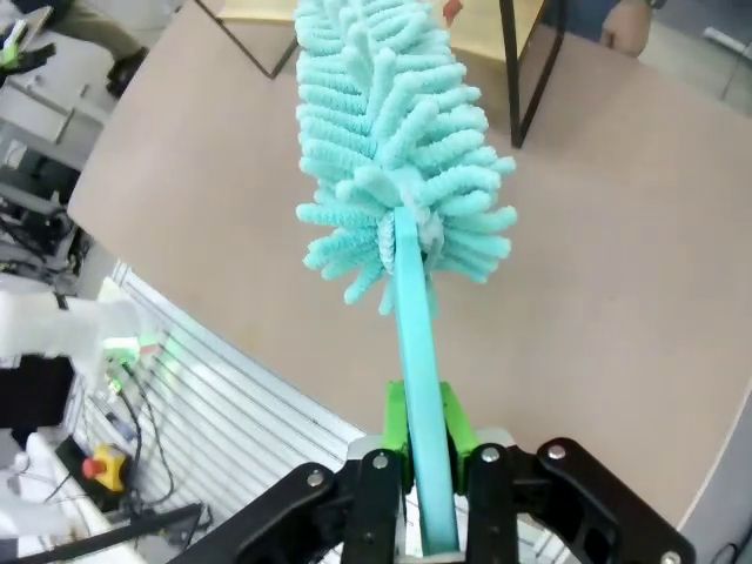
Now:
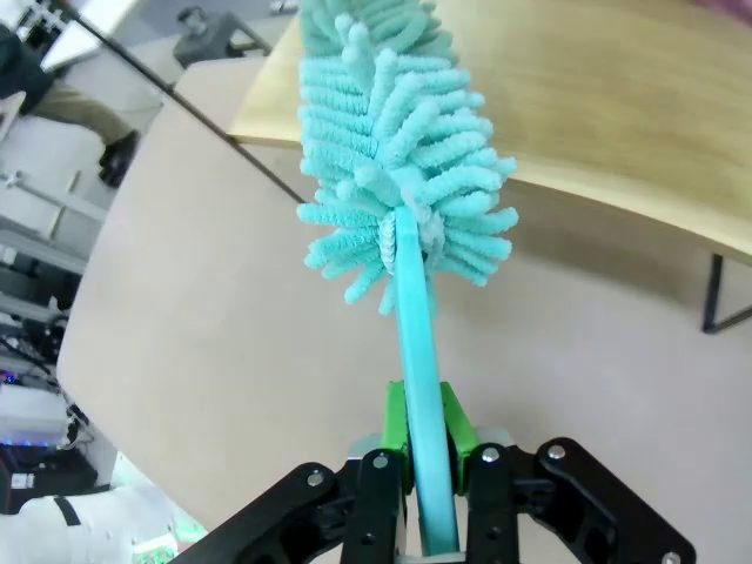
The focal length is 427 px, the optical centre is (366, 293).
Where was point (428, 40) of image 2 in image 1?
moved
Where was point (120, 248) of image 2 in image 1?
[133, 113]
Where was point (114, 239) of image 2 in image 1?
[129, 108]
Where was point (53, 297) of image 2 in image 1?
[56, 192]
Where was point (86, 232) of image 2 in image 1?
[89, 136]
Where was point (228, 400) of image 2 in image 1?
[195, 200]
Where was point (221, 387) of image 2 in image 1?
[192, 192]
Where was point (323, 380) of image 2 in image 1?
[257, 180]
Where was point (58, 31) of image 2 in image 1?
out of view
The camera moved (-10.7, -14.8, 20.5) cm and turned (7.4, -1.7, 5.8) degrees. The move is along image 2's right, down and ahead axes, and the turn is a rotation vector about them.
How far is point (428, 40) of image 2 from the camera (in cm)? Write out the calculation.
Same point in image 1: it moved, so can't triangulate
Depth ≈ 15.3 cm
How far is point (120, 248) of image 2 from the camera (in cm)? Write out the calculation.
Same point in image 1: (133, 113)
Lens distortion: too large to triangulate
Depth ≈ 55.4 cm
